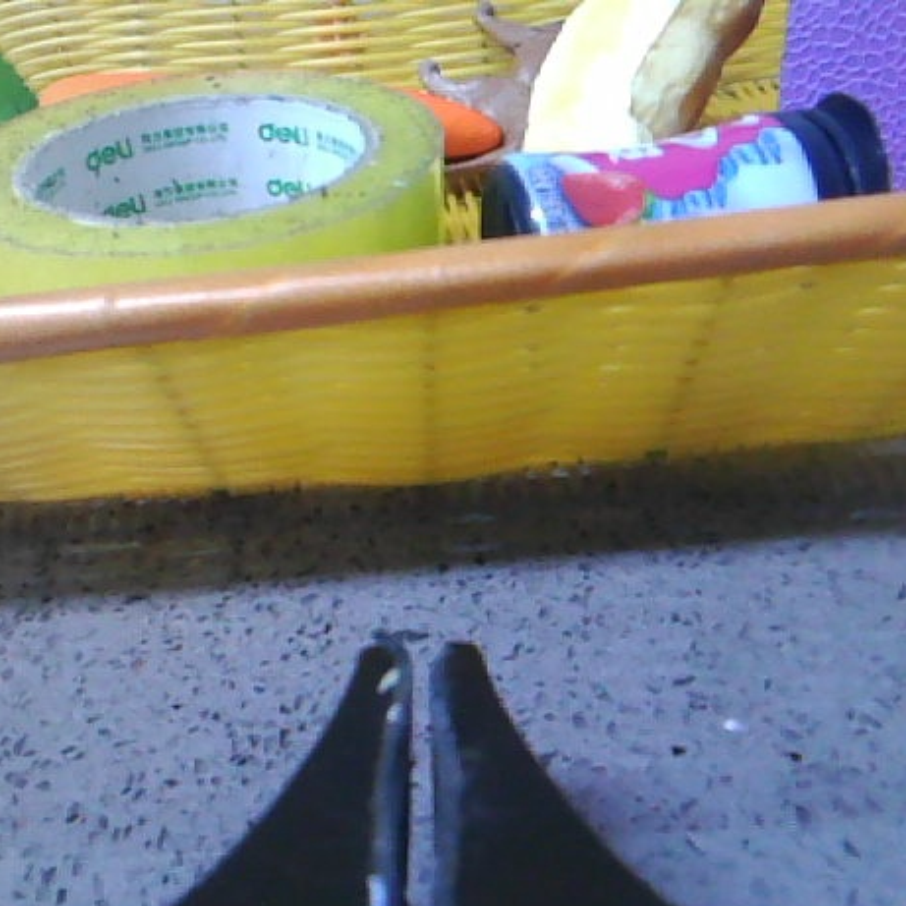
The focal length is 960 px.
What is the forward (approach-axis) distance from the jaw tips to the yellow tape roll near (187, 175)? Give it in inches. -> Approx. 6.8 in.
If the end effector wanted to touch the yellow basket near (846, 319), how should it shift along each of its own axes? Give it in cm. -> Measured from the fingertips in the end effector's frame, the yellow basket near (846, 319) lies 6.9 cm to the right, 3.7 cm up and 5.1 cm forward.
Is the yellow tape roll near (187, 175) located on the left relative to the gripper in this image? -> yep
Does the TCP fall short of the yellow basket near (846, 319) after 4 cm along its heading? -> yep
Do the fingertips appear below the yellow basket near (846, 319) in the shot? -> Yep.
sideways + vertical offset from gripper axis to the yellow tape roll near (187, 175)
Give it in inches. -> Move the gripper 2.3 in to the left and 1.9 in up.
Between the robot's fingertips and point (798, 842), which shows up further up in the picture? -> The robot's fingertips are further up in the picture.
